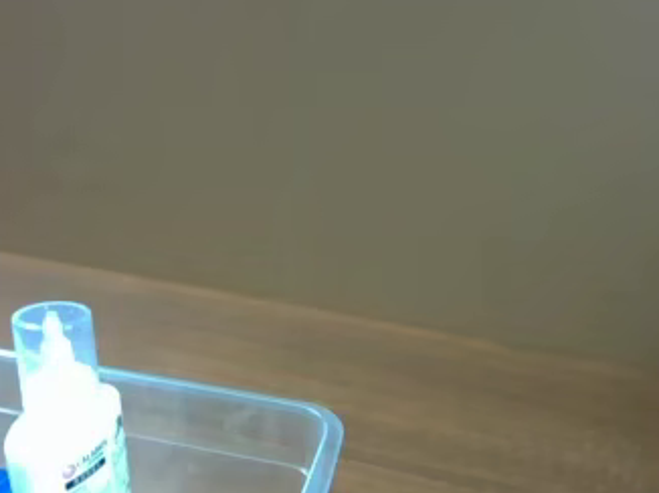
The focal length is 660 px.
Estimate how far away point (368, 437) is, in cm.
46.0
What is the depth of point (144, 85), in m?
0.578
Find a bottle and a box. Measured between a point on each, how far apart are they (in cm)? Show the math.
Bottle: pixel (65, 441), depth ≈ 26.4 cm
Box: pixel (231, 449), depth ≈ 31.8 cm
Difference across the image ≈ 5.7 cm
Depth difference = 31.8 - 26.4 = 5.4 cm
Straight-line distance = sqrt(difference across the image^2 + depth difference^2) = sqrt(5.7^2 + 5.4^2) = 7.9 cm
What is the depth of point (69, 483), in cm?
26.7
